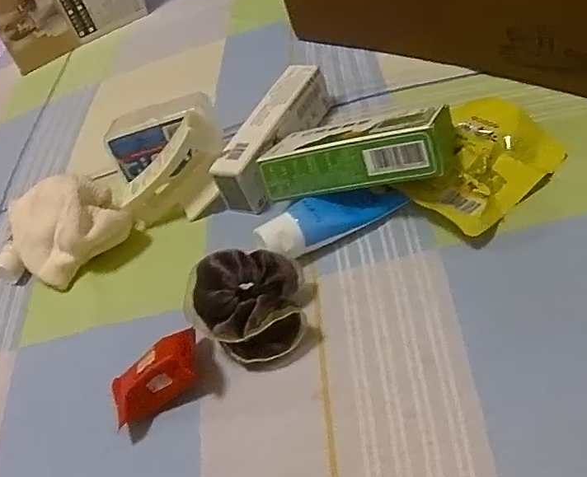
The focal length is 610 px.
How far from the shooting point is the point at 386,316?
338 mm

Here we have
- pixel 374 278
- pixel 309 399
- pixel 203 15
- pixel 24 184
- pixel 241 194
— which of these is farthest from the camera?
pixel 203 15

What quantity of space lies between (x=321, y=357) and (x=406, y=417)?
0.200ft

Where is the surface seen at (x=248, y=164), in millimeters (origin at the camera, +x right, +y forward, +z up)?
(-30, 410, 50)

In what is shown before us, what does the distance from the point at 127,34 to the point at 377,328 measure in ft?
1.822

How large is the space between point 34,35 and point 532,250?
0.655 meters

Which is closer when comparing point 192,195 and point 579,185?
point 579,185

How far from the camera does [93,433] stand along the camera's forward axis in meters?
0.339

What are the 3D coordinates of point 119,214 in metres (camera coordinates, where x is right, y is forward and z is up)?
(-0.121, 0.421, 0.019)

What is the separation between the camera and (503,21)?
16.61 inches

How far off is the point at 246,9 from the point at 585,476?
23.33 inches

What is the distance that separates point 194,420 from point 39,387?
0.413 feet

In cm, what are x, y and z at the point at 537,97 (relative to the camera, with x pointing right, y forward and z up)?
(18.2, 43.6, 11.3)

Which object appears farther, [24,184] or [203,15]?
[203,15]

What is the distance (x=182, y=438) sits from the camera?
320 millimetres

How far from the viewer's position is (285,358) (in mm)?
338

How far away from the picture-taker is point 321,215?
377 mm

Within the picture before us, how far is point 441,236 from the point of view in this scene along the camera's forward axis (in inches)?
14.43

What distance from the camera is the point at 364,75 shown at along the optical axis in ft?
1.678

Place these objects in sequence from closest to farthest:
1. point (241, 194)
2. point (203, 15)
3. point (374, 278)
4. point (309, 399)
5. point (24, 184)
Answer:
1. point (309, 399)
2. point (374, 278)
3. point (241, 194)
4. point (24, 184)
5. point (203, 15)

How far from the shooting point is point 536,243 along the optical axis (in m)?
0.344

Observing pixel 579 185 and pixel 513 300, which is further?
pixel 579 185

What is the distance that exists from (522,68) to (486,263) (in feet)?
0.623
